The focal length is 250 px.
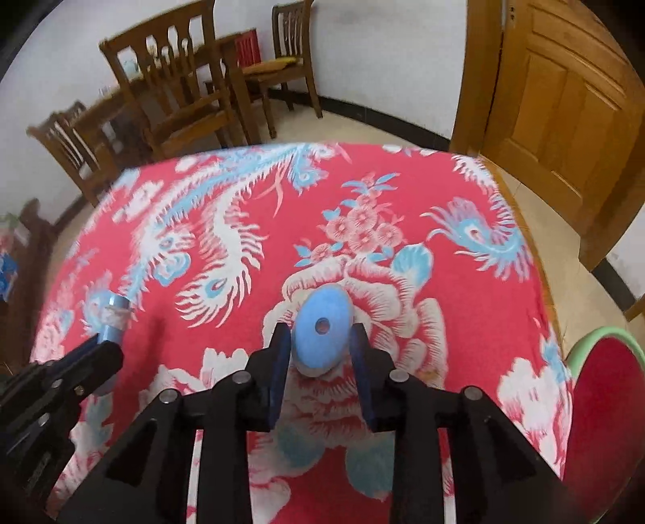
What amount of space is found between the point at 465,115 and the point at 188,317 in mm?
1246

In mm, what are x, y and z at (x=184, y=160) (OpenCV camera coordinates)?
(-190, -149, 285)

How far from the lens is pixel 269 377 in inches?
3.19

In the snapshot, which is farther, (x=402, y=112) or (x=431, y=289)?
(x=402, y=112)

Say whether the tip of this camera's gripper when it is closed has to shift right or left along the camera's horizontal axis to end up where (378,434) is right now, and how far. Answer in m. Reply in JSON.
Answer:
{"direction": "right", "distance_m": 0.029}

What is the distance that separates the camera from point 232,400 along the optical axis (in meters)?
0.07

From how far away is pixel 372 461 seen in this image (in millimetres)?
96

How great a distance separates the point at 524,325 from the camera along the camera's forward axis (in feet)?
0.40

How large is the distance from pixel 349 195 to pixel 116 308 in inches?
7.59

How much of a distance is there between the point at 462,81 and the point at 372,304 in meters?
1.16

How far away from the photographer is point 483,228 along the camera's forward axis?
0.17 m

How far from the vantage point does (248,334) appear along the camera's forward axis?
0.472ft

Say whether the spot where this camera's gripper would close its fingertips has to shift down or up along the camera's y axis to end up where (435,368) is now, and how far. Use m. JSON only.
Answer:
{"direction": "down", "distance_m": 0.020}

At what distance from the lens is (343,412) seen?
11.4 centimetres

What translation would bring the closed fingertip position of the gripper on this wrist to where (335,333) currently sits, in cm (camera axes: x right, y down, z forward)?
(0.7, -0.2, -0.5)

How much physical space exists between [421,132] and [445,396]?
1384 mm

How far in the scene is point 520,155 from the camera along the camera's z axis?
2.885 ft

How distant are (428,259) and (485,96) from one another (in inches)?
48.32

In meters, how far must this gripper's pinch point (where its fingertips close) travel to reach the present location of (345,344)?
0.01

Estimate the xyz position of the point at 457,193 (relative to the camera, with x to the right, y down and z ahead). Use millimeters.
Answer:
(126, -68, 195)

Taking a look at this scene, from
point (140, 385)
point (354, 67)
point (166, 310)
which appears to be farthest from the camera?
point (354, 67)

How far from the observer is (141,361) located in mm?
136

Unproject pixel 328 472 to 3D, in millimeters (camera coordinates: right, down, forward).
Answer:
(4, 105, 95)

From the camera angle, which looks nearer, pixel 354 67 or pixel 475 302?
pixel 475 302

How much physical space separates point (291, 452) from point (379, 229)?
158mm

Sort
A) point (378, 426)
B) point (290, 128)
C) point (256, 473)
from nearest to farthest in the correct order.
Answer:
1. point (378, 426)
2. point (256, 473)
3. point (290, 128)

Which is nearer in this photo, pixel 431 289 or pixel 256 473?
pixel 256 473
